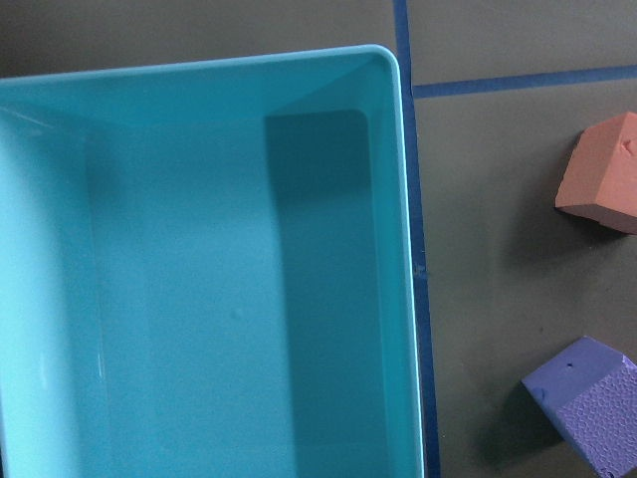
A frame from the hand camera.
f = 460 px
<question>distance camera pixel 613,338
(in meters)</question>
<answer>0.351 m</answer>
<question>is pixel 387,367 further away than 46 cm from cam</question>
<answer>No</answer>
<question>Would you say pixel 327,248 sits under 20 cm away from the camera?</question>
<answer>No</answer>
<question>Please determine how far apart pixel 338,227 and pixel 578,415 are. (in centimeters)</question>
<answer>20.4 cm</answer>
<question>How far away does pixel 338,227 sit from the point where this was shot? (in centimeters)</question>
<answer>35.5 cm</answer>
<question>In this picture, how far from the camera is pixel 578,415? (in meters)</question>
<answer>0.298 m</answer>
